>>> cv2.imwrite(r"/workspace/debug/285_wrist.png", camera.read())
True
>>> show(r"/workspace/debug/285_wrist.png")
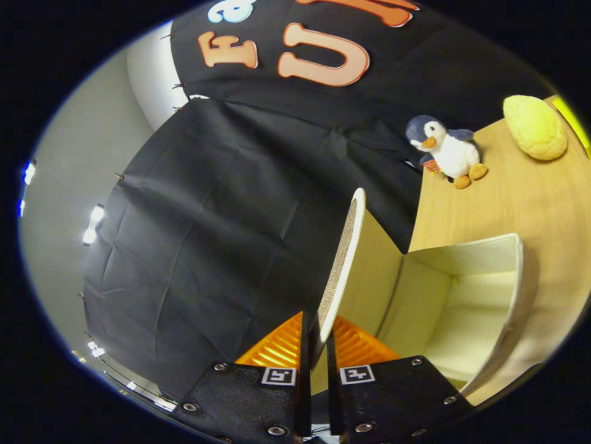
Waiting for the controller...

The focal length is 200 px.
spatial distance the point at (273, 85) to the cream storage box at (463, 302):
1.05 meters
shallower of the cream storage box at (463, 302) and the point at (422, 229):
the cream storage box at (463, 302)
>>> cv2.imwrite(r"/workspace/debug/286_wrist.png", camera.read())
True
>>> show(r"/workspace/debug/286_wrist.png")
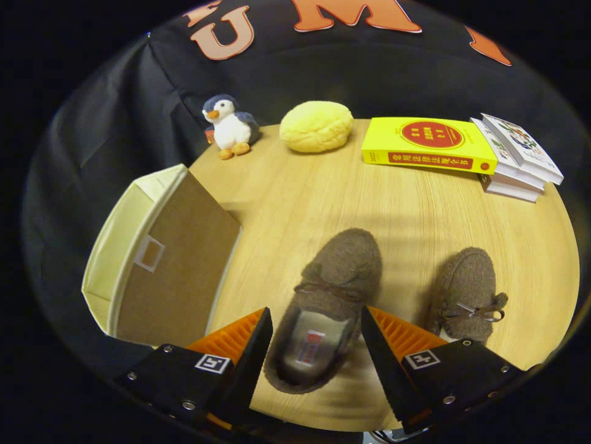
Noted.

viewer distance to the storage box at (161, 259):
0.20 meters
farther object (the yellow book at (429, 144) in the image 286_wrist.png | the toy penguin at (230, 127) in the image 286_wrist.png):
the toy penguin
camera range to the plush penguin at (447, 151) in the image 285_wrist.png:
0.35 meters
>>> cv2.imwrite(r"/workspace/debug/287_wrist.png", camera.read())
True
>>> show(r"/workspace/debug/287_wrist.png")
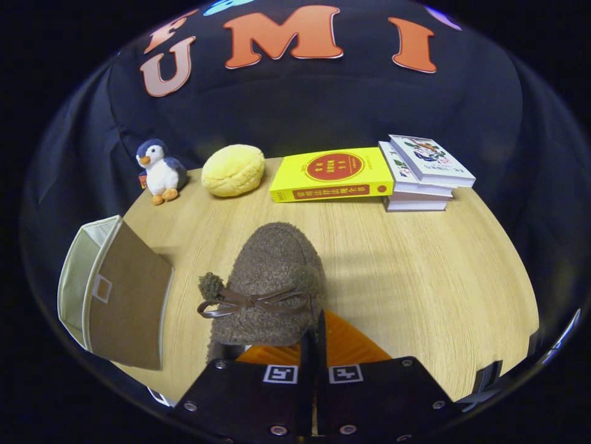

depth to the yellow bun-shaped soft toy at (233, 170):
0.43 meters
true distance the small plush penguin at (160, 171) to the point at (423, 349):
0.75 meters
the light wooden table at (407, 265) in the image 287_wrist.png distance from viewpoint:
0.29 meters
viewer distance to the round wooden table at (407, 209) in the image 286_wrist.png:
0.28 meters
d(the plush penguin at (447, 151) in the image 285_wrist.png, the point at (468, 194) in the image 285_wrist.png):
0.13 meters
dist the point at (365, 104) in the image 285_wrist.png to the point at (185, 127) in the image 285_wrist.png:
0.94 meters
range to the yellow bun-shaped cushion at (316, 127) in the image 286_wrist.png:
0.36 meters
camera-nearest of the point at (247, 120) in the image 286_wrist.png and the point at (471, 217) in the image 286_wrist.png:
the point at (471, 217) in the image 286_wrist.png
